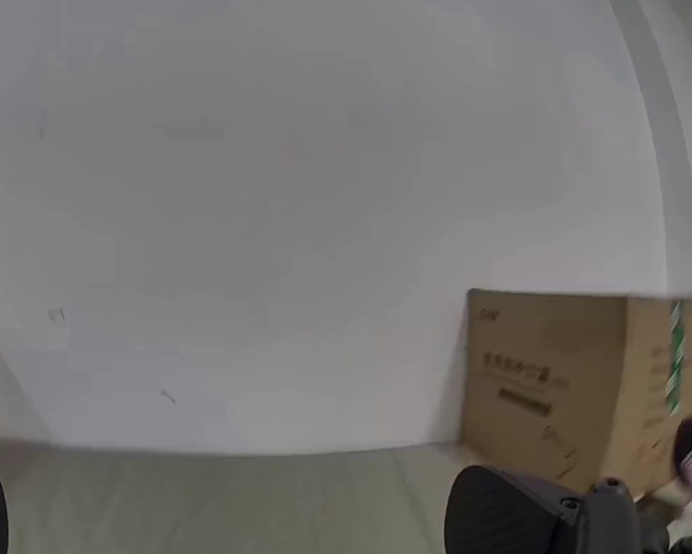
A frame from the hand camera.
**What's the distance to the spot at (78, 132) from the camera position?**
904 millimeters.

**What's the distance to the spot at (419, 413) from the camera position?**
1224 millimeters.

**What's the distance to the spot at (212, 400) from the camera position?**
1021 millimeters.

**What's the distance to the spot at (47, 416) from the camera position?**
861 millimeters.

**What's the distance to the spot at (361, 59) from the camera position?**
1167 millimeters.

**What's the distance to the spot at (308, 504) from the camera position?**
791 millimeters.

